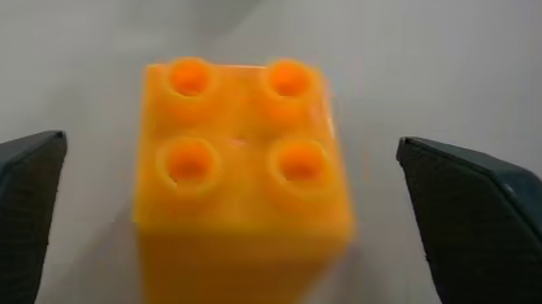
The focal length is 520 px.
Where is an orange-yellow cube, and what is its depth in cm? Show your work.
Location: (242, 198)
Edges: (137, 184), (347, 187)
Span in the image = √((347 - 137)² + (187 - 184)²) = 210 px
Real span ≈ 3.4 cm
Depth = focal length × real span / span in the image = 520 × 3.4 / 210 = 8.4 cm
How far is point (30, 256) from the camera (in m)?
0.082
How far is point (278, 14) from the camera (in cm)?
16.6
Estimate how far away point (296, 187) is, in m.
0.080
